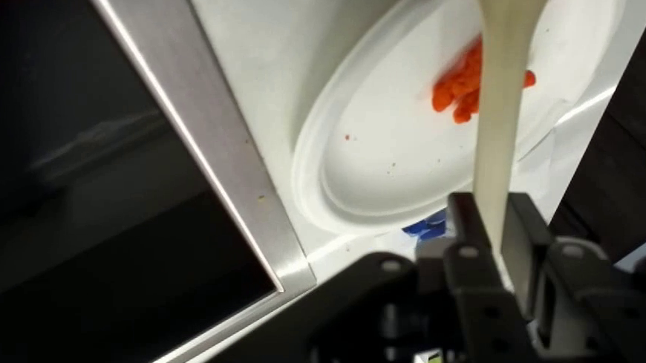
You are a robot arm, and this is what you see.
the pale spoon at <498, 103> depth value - 149 millimetres
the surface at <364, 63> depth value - 146 millimetres
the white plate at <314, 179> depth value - 182 millimetres
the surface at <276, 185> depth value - 201 millimetres
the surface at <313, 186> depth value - 186 millimetres
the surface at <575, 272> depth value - 113 millimetres
